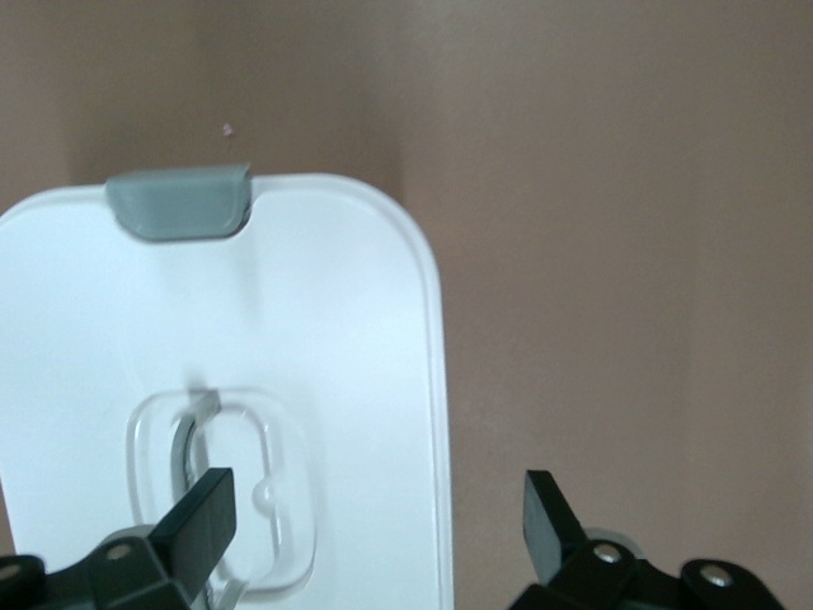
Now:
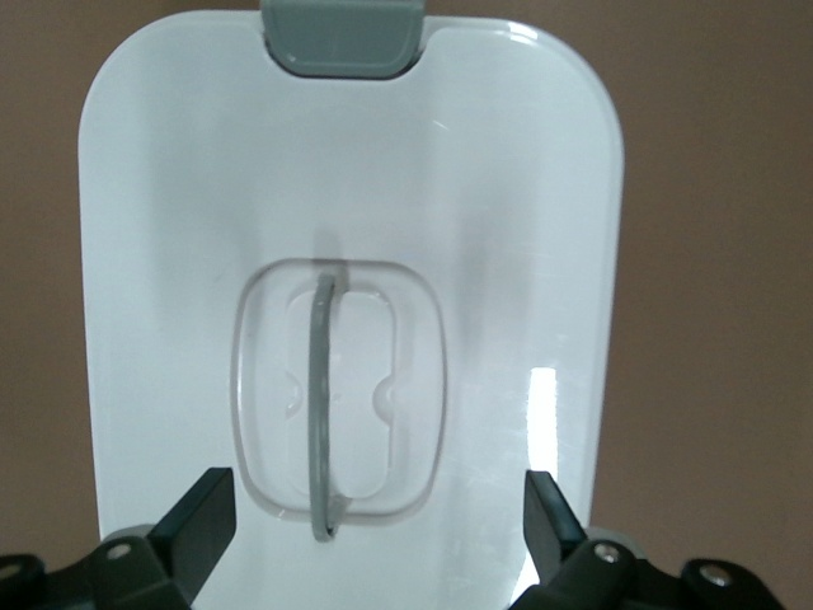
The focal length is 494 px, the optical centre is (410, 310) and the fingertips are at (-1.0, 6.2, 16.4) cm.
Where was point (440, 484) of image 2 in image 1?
[321, 560]
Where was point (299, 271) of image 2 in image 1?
[176, 400]
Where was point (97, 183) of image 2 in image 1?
out of view
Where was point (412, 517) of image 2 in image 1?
[302, 590]
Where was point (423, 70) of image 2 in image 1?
[254, 227]
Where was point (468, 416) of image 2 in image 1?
[336, 502]
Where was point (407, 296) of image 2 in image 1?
[270, 411]
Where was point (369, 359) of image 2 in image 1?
[244, 466]
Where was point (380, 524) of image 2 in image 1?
[275, 599]
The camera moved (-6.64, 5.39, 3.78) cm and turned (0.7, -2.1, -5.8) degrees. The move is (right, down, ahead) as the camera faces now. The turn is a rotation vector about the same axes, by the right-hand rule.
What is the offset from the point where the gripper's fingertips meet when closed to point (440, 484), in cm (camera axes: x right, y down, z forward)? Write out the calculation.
In image 1: (321, 560)
Lens distortion: small
Corrected for the turn = (321, 560) rotated by (-0.7, 2.1, 5.8) degrees = (314, 556)
Disparity in x = 314 - 440 = -126 px
Pixels from centre = 314 - 410 = -96 px
Depth = (focal length × move right - pixels from centre × move ahead) / disparity = (494 × (-6.64) - (-96) × 3.78) / (-126) = (-3280.16 - (-362.88)) / (-126) = -2917.28 / (-126) = 23.2 cm
Right of the camera = (x - centre x) × depth / focal length = (440 - 410) × 23.2 / 494 = 1.4 cm
Down from the camera = (y - centre y) × depth / focal length = (484 - 310) × 23.2 / 494 = 8.2 cm
From the fingertips = (right, down, depth) - fingertips = (1.4, 8.2, 23.2) - (-1.0, 6.2, 16.4) = (2.4, 2.0, 6.8) cm
Between the fingers? no
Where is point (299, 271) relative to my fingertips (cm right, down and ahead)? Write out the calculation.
In image 1: (176, 400)
Lens distortion: small
Corrected for the turn = (176, 400) rotated by (-0.7, 2.1, 5.8) degrees = (189, 382)
Disparity in y = 382 - 271 = 111 px
Pixels from centre = 382 - 310 = 72 px
Depth = (focal length × move down - pixels from centre × move ahead) / disparity = (494 × 5.39 - 72 × 3.78) / 111 = (2662.66 - 272.16) / 111 = 2390.5 / 111 = 21.5 cm
Right of the camera = (x - centre x) × depth / focal length = (299 - 410) × 21.5 / 494 = -4.8 cm
Down from the camera = (y - centre y) × depth / focal length = (271 - 310) × 21.5 / 494 = -1.7 cm
From the fingertips = (right, down, depth) - fingertips = (-4.8, -1.7, 21.5) - (-1.0, 6.2, 16.4) = (-3.8, -7.9, 5.1) cm
Between the fingers? no
